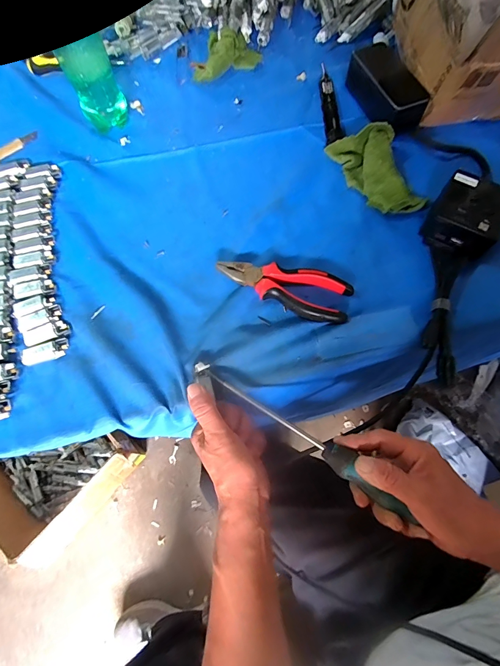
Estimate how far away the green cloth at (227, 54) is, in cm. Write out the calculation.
Edge pixels: (193, 74), (261, 55)
Real size across the line of sight ≈ 11.2 cm
Apparent size = √((261 − 193)² + (74 − 55)²) = 71 px
Focal length ≈ 350 px
Distance from the camera = focal length × real size ÷ apparent size = 350 × 11.2 ÷ 71 = 55.2 cm
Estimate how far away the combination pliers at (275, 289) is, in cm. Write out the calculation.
Edge pixels: (216, 265), (352, 295)
Real size across the line of sight ≈ 16.1 cm
Apparent size = √((352 − 216)² + (295 − 265)²) = 139 px
Distance from the camera = focal length × real size ÷ apparent size = 350 × 16.1 ÷ 139 = 40.5 cm
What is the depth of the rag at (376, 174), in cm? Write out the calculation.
Edge pixels: (369, 123), (414, 212)
Real size across the line of sight ≈ 13.0 cm
Apparent size = √((414 − 369)² + (212 − 123)²) = 100 px
Distance from the camera = focal length × real size ÷ apparent size = 350 × 13.0 ÷ 100 = 45.5 cm
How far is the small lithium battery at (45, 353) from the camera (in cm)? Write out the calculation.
Edge pixels: (21, 359), (69, 346)
Real size across the line of sight ≈ 5.5 cm
Apparent size = √((69 − 21)² + (359 − 346)²) = 50 px
Distance from the camera = focal length × real size ÷ apparent size = 350 × 5.5 ÷ 50 = 38.5 cm
